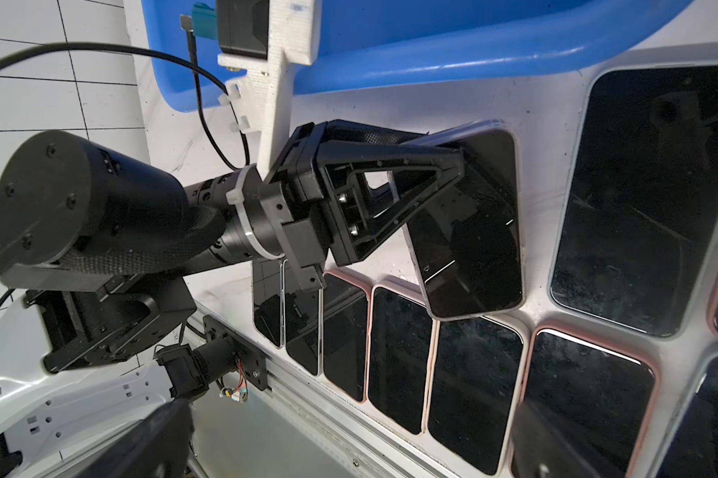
tool tip to the phone at (668, 121) (mm): 224
